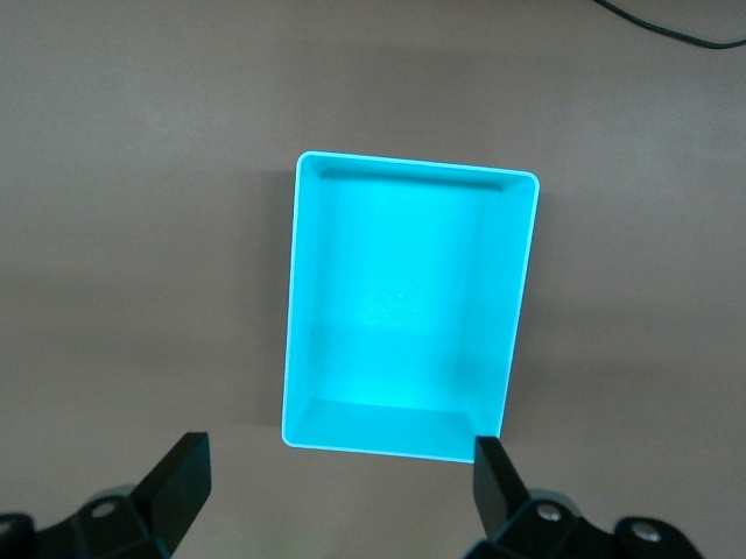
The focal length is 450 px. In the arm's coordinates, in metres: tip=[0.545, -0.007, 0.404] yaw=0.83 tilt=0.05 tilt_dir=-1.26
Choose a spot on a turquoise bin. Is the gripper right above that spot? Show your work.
Turquoise bin: pixel (410, 249)
Going straight down, the gripper lands at: (372, 276)
Gap right in the picture ≈ 0.047 m
Gap up in the picture ≈ 0.033 m
Picture right, in the arm's axes = (cos(yaw), sin(yaw)) = (cos(0.83), sin(0.83)) = (0.675, 0.738)
Picture up, in the arm's axes = (-sin(yaw), cos(yaw)) = (-0.738, 0.675)
Move = gap right × picture right + gap up × picture up = 0.047 × (0.675, 0.738) + 0.033 × (-0.738, 0.675) = (0.007, 0.057) m
New position = tip + move = (0.545, -0.007) + (0.007, 0.057) = (0.552, 0.050) m
Length of the move = √(0.007² + 0.057²) = 0.057 m
Lined up (within 0.02 m)? 0.057 ≥ 0.02, so no
